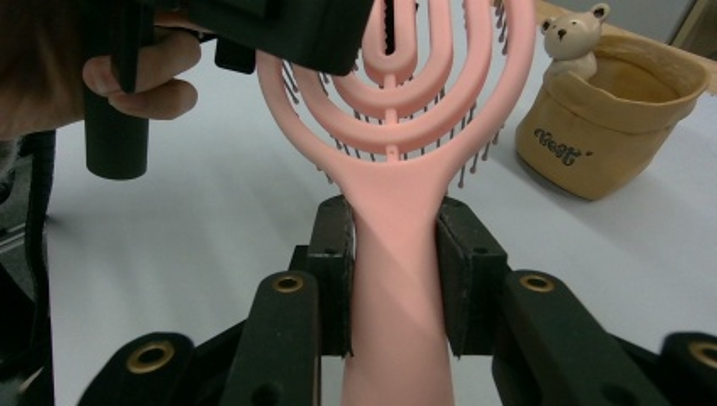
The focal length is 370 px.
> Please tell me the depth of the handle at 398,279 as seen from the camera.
Maybe 73 mm.
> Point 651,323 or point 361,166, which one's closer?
Pretty sure it's point 361,166.
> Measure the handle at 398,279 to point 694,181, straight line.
281 mm
